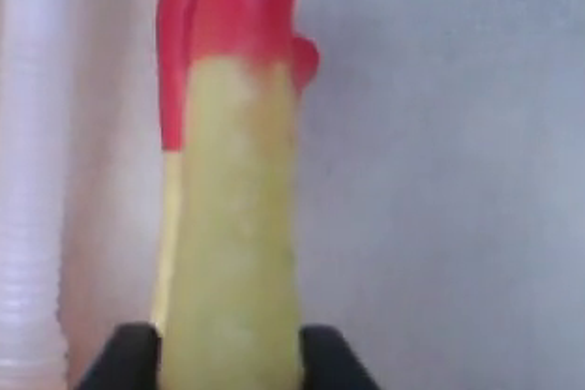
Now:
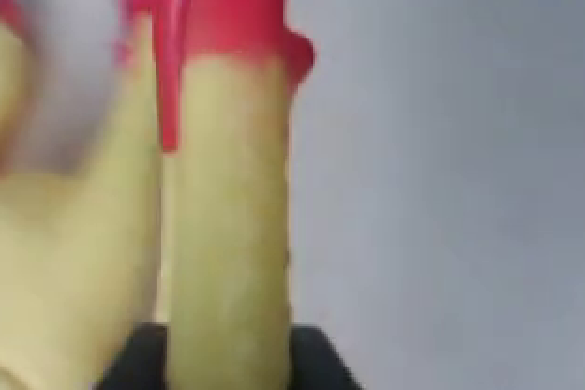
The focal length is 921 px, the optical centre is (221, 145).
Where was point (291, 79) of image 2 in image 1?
moved
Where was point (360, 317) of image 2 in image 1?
out of view
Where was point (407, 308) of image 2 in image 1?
out of view
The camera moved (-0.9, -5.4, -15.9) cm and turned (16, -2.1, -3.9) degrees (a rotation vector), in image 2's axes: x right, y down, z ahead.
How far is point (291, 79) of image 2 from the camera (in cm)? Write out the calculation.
In image 1: it moved, so can't triangulate
Estimated depth ~ 11.0 cm
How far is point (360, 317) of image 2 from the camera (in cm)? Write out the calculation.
In image 1: out of view, so can't triangulate
Estimated depth ~ 34.1 cm
